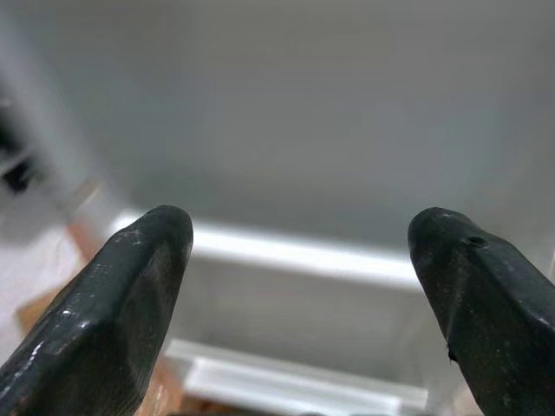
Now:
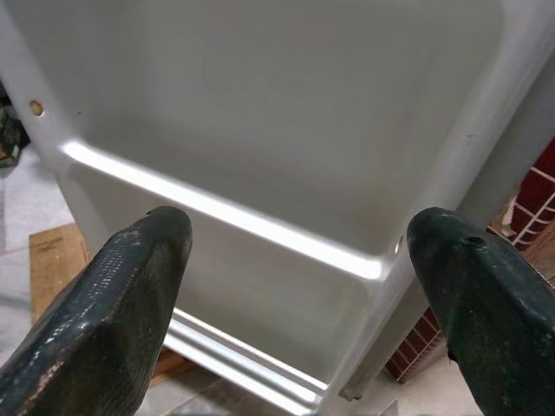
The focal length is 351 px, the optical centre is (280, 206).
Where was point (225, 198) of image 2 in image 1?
[306, 233]
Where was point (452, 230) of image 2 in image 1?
on the gripper
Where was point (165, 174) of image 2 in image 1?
[232, 224]
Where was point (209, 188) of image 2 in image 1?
[284, 227]
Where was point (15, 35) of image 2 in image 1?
[67, 116]
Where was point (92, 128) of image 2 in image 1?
[136, 194]
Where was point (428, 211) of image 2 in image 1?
on the gripper
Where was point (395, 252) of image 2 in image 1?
hidden
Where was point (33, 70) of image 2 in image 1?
[83, 148]
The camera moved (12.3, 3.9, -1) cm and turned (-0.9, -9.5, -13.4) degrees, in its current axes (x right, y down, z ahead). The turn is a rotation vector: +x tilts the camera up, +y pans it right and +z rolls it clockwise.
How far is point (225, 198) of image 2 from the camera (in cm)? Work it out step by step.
Match in image 1: (306, 233)
Lens distortion: small
With the camera's turn undone = (306, 233) rotated by (0.9, 9.5, 13.4) degrees = (359, 240)
Shift in x = 359 - 225 = 134 px
Pixels from centre = 359 - 280 = 79 px
Depth = (focal length * move right - pixels from centre * move ahead) / shift = (351 * 12.3 - 79 * (-1)) / 134 = (4317.3 - (-79)) / 134 = 4396.3 / 134 = 32.8 cm
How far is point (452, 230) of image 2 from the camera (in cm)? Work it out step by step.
Match in image 1: it moves with the camera, so can't triangulate
Depth by eye ~ 8.5 cm
